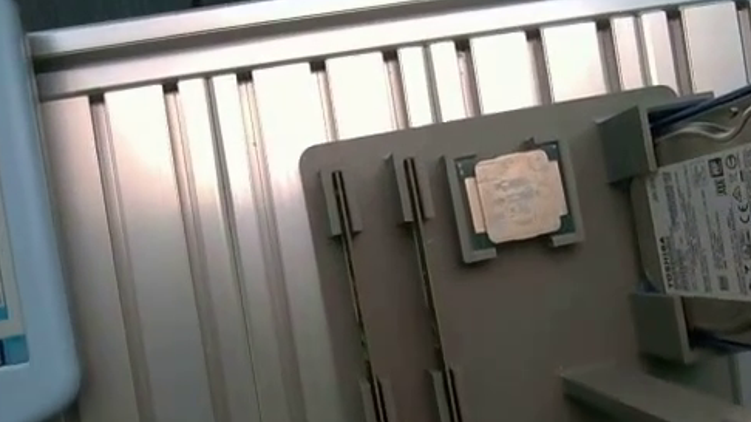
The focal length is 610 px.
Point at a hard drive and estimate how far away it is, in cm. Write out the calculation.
Pixel: (727, 226)
Edge pixels: (723, 98), (723, 342)
Apparent span = 342 - 98 = 244 px
Real span ~ 10.7 cm
Depth = focal length * real span / apparent span = 610 * 10.7 / 244 = 26.8 cm
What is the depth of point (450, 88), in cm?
32.8
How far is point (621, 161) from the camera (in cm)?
30.7
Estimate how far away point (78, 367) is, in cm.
29.0
